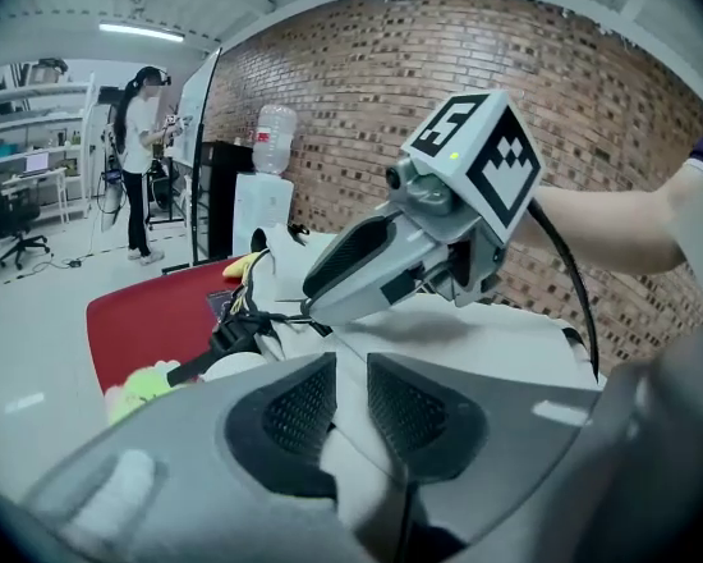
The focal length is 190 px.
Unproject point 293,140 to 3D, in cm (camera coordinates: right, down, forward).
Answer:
(-43.3, -104.4, 117.8)

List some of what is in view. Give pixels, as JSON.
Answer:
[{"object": "white bag fabric", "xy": [348, 449]}]

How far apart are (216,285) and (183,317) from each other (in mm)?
84

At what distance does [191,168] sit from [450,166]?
166.7 centimetres

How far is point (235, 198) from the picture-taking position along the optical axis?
1119 millimetres

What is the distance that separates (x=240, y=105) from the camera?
1.333 m

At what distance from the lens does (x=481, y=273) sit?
0.114 meters

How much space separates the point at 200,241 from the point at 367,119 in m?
1.808

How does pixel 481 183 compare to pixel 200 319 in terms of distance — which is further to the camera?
pixel 200 319

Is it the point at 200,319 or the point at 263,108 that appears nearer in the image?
the point at 200,319

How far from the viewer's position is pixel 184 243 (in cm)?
160.8

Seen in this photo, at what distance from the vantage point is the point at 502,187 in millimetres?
82

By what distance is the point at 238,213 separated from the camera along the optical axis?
1.146 metres

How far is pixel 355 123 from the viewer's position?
0.934 m

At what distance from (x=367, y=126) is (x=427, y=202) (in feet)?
3.831

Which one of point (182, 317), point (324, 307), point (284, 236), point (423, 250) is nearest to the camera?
point (423, 250)

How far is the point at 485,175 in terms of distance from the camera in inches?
3.04

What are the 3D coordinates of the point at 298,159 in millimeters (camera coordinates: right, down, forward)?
(-387, -884, 1211)
